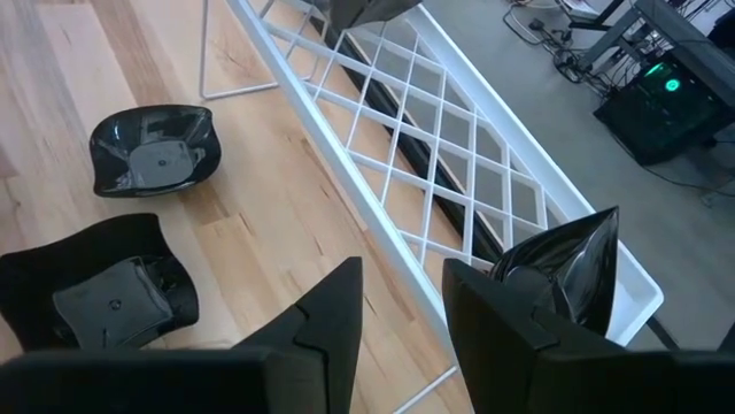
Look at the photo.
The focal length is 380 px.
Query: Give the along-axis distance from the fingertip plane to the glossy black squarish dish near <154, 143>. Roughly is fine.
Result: approximately 8 in
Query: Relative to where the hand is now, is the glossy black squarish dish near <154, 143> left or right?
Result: left
